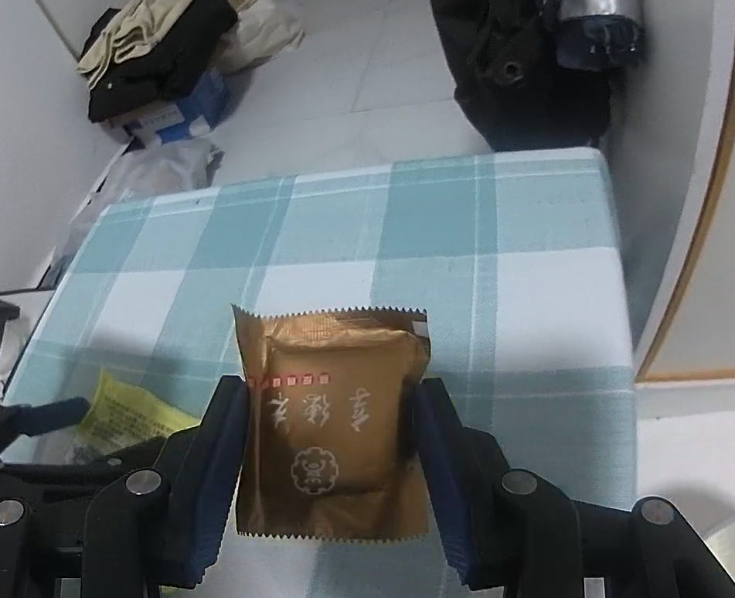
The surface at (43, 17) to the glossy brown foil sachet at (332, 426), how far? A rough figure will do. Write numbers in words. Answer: Fifty-seven inches
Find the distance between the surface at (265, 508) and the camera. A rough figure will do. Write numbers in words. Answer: Four inches
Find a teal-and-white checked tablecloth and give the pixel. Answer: (514, 224)
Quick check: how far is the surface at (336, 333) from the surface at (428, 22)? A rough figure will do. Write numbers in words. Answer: Sixty-one inches
